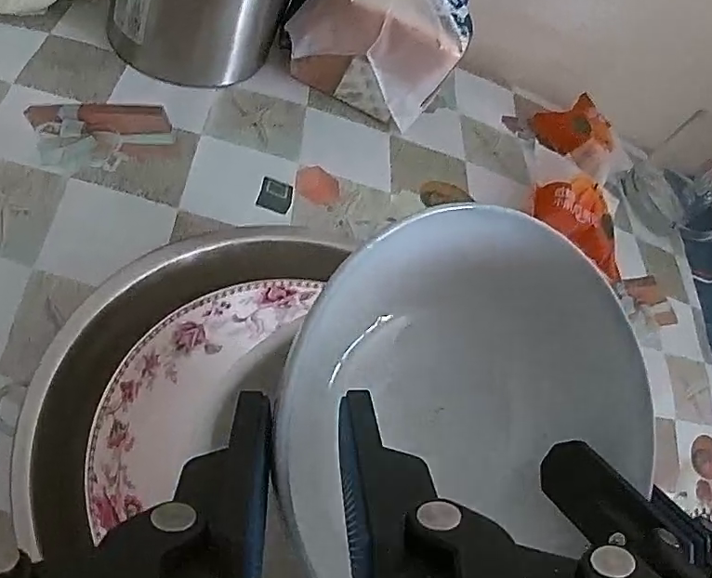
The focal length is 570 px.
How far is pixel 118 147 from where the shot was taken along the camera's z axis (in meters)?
0.32

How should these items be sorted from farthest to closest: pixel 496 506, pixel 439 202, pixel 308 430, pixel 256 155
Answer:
pixel 439 202 → pixel 256 155 → pixel 496 506 → pixel 308 430

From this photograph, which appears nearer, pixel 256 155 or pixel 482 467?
pixel 482 467

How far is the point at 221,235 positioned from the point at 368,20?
0.19 m

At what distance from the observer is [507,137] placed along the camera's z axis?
1.601 feet

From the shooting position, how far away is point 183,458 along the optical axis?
0.23m

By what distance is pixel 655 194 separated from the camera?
52.2 cm

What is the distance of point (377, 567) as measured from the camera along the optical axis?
0.07 meters

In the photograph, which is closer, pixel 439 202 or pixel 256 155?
pixel 256 155

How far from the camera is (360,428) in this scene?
0.11m

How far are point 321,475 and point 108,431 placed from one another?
0.10 m

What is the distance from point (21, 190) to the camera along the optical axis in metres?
0.28

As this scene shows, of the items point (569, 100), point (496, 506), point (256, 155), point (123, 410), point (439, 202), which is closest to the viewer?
point (496, 506)

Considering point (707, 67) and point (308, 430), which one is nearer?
point (308, 430)

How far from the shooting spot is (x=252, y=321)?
252mm

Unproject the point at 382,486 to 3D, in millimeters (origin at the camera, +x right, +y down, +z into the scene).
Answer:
(5, 33, 91)

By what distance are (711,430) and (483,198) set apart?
293 millimetres

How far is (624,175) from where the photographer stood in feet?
1.77

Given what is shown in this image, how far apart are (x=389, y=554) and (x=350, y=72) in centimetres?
36.4

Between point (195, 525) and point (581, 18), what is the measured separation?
55.2 cm

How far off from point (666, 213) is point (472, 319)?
45.8 cm

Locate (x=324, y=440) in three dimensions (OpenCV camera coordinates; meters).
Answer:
(-0.008, 0.039, 0.144)

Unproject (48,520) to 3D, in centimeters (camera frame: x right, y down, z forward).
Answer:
(-10.4, 8.2, 16.5)
